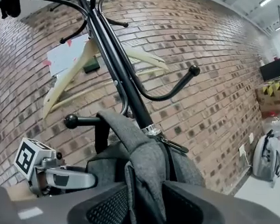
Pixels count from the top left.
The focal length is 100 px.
* **range to point [134, 81]:** 22 centimeters
* **range to point [215, 85]:** 69 centimeters
* **range to point [229, 66]:** 79 centimeters
* **range to point [75, 73]:** 26 centimeters
* **range to point [151, 44]:** 65 centimeters
